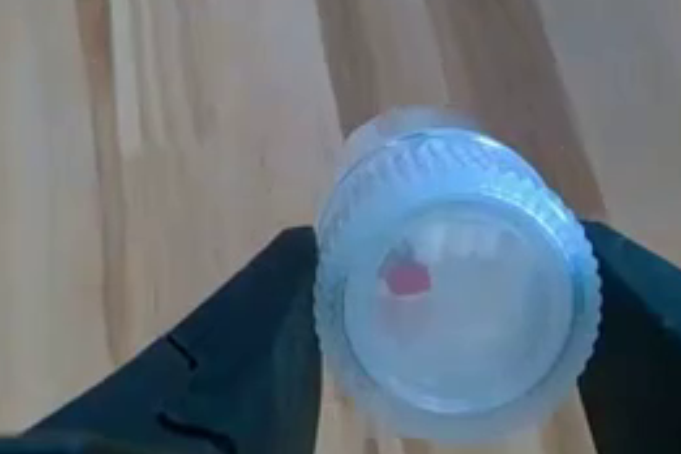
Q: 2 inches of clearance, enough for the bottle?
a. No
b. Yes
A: b
